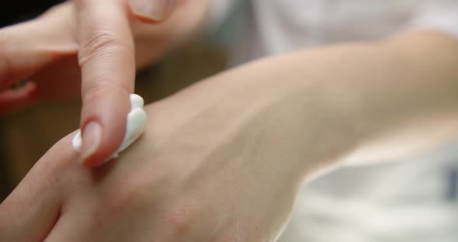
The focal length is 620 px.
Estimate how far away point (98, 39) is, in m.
0.194
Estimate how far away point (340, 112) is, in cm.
22.0
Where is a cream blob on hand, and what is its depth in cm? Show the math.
Pixel: (130, 126)
Edge pixels: (78, 151), (145, 112)
Size in the image = sqrt((145 - 78)**2 + (151 - 112)**2) = 78 px
Real size ~ 2.2 cm
Distance = focal length * real size / size in the image = 620 * 2.2 / 78 = 17.5 cm
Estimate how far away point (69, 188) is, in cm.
17.7
